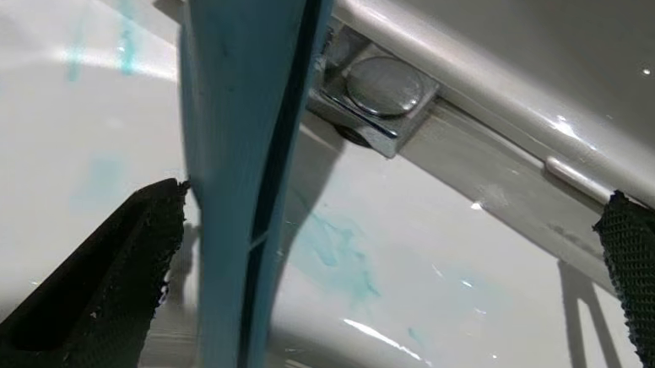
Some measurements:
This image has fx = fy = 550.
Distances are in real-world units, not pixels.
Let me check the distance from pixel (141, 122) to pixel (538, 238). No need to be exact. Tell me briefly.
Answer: Around 5 inches.
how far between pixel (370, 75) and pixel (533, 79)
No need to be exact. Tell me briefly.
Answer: Around 2 inches.
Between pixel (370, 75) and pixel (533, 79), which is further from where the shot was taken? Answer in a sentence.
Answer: I think pixel (370, 75).
